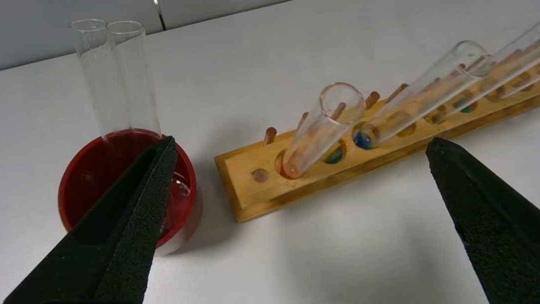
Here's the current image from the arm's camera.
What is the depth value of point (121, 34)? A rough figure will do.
It's roughly 0.32m from the lens.
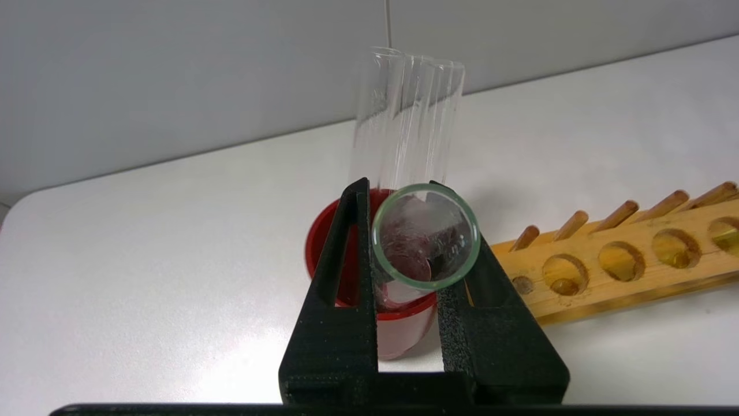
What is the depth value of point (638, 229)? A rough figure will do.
It's roughly 0.20m from the lens.
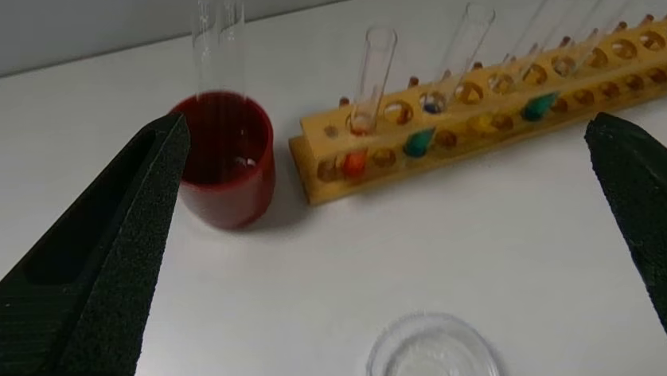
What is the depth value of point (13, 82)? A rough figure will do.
It's roughly 0.49m from the lens.
